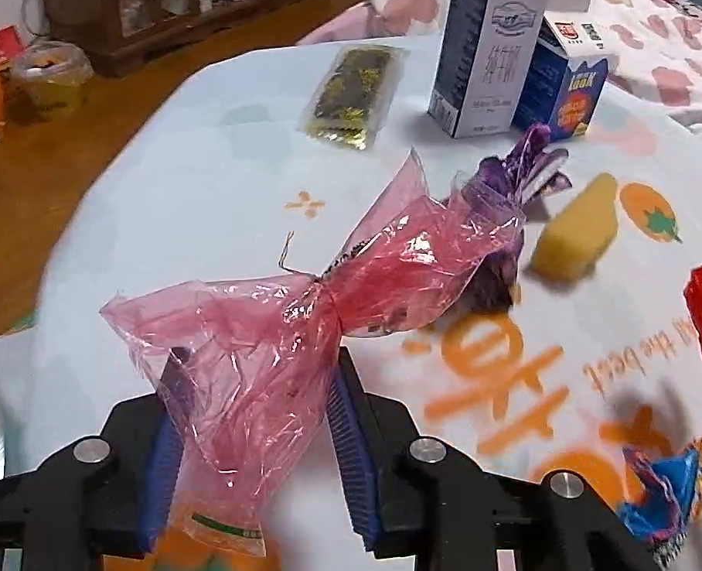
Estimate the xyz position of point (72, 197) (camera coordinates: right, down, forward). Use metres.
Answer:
(-0.714, -0.222, 1.067)

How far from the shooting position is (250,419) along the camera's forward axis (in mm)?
109

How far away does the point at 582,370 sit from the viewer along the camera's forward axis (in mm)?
209

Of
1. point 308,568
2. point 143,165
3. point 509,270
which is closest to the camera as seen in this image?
point 308,568

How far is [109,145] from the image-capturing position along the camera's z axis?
1207 millimetres

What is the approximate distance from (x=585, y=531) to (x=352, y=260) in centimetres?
8.2

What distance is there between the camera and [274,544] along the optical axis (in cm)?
14.1

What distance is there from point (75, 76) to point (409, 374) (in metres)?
1.482

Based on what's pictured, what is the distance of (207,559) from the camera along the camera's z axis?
13.2 cm

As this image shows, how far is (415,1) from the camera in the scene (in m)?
0.821

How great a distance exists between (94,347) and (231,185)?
11.5 centimetres

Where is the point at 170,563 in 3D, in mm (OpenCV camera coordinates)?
(-53, 92, 128)

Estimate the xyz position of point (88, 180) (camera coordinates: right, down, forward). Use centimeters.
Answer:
(-69.2, -27.6, 111.0)

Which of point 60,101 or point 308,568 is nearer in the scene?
point 308,568

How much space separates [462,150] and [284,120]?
0.121 metres

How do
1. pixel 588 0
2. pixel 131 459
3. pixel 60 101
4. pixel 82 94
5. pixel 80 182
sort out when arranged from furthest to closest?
pixel 82 94, pixel 60 101, pixel 80 182, pixel 588 0, pixel 131 459

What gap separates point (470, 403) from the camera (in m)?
0.192

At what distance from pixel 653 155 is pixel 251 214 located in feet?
1.130

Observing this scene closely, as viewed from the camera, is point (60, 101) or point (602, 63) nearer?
point (602, 63)

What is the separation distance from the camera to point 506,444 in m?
0.182

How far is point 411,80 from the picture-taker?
1.144ft

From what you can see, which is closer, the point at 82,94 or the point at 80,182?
the point at 80,182

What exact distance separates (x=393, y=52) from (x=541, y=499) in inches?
13.63
